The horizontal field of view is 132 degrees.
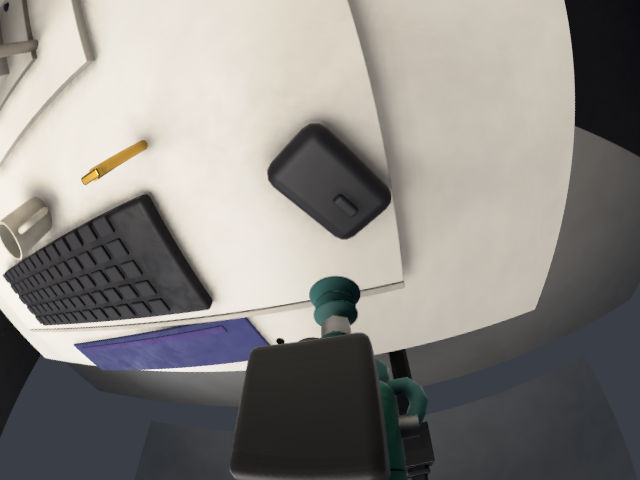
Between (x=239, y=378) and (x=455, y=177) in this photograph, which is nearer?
(x=455, y=177)

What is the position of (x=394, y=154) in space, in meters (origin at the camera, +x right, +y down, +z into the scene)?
(0.080, -0.092, 0.282)

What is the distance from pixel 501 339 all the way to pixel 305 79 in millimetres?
2310

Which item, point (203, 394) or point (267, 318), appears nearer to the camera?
point (267, 318)

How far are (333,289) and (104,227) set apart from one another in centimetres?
31.0

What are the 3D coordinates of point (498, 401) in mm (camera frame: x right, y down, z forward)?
(2073, 1876, 2362)

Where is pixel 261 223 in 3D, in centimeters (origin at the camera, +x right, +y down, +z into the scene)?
(-6.4, -1.8, 30.0)

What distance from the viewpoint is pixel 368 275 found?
1.121 feet

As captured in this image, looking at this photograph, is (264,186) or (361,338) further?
(264,186)

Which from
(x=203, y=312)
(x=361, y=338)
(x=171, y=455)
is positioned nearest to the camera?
(x=361, y=338)

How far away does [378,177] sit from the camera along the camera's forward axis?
0.824 feet

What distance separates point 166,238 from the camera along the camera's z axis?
0.960 feet

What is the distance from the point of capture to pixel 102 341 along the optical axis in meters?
0.509

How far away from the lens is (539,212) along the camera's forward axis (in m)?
0.316

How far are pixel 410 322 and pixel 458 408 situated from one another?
3095 millimetres

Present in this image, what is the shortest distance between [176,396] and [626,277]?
481.6 cm

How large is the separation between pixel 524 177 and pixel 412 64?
20.9 cm

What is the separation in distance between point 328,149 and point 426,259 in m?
0.222

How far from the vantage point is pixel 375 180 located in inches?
9.64

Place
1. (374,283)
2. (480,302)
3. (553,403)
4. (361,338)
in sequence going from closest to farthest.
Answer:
1. (361,338)
2. (374,283)
3. (480,302)
4. (553,403)

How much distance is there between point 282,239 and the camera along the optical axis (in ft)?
1.023

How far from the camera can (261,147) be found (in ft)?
0.829

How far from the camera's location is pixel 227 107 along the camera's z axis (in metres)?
0.229
